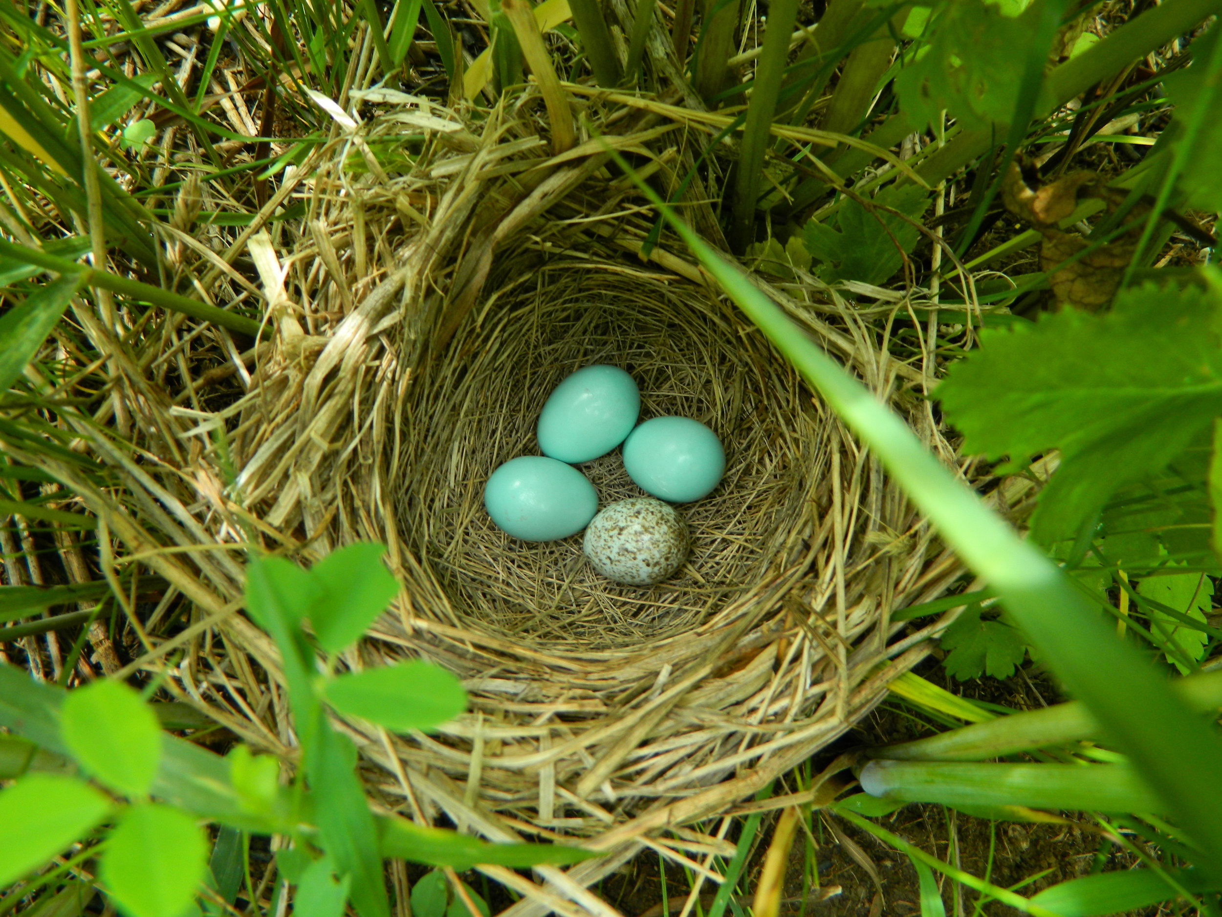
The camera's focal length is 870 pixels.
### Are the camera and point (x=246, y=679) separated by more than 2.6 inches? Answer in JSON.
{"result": true}

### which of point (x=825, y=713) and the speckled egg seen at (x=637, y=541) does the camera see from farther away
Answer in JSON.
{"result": "speckled egg seen at (x=637, y=541)"}

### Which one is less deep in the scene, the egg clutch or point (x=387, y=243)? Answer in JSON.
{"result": "point (x=387, y=243)"}

